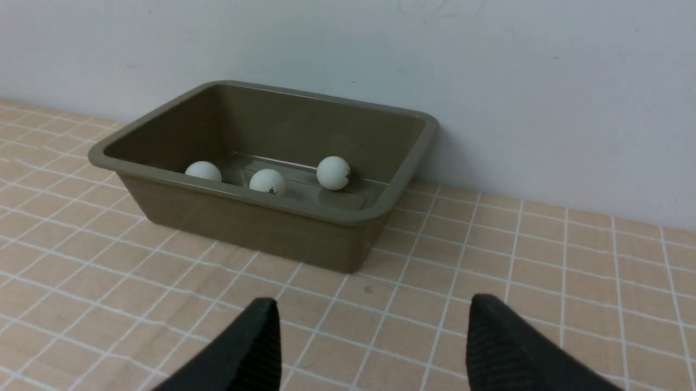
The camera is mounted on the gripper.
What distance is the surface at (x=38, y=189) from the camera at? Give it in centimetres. About 58.0 cm.
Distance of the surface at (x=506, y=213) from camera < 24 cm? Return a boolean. False
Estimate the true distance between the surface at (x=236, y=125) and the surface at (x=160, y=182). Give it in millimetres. About 203 mm.
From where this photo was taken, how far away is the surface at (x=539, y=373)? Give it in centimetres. About 8.1 cm.
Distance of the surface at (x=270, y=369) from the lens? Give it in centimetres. About 10.7 cm.
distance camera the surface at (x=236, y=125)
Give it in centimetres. About 63.9 cm.
